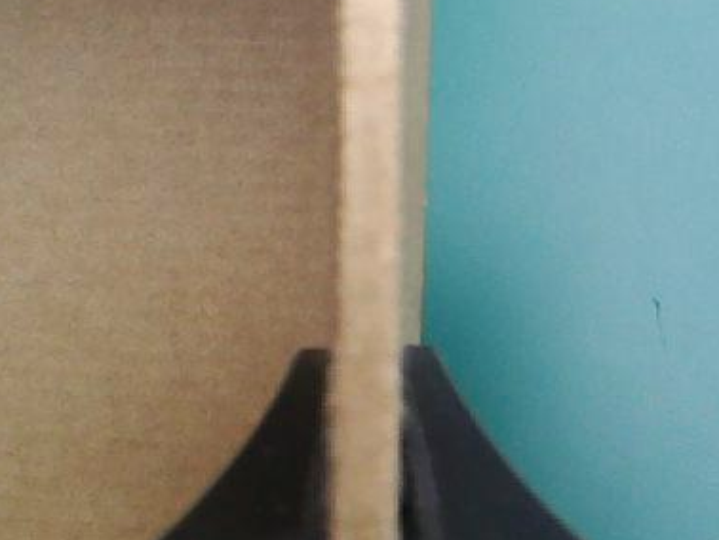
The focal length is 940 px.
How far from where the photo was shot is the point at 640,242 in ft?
0.977

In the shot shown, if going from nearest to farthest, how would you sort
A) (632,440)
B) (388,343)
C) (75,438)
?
(388,343)
(75,438)
(632,440)

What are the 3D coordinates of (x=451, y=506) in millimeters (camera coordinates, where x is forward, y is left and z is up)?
(85, -8, -20)

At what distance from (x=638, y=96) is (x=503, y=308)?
0.084 m

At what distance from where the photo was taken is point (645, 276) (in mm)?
295

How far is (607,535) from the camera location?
284 mm

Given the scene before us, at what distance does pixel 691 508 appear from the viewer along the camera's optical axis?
27.9 centimetres

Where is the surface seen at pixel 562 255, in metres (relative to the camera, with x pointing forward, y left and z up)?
(0.303, -0.065, 0.005)

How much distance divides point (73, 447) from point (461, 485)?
95 millimetres

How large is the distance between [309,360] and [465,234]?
0.205 m

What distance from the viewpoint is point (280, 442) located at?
0.095 m

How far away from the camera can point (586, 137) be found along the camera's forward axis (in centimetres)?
30.9

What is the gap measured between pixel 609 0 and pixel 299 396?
25.5 cm

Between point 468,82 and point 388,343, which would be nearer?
point 388,343

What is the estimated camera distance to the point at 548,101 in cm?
31.5

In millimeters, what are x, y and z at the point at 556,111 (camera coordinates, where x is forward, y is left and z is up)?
(314, -66, 54)

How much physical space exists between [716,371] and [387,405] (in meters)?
0.235

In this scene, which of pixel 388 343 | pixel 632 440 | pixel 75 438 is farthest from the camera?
pixel 632 440

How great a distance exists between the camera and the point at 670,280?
0.293m

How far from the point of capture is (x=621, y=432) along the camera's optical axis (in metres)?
0.288

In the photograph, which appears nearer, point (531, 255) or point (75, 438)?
point (75, 438)
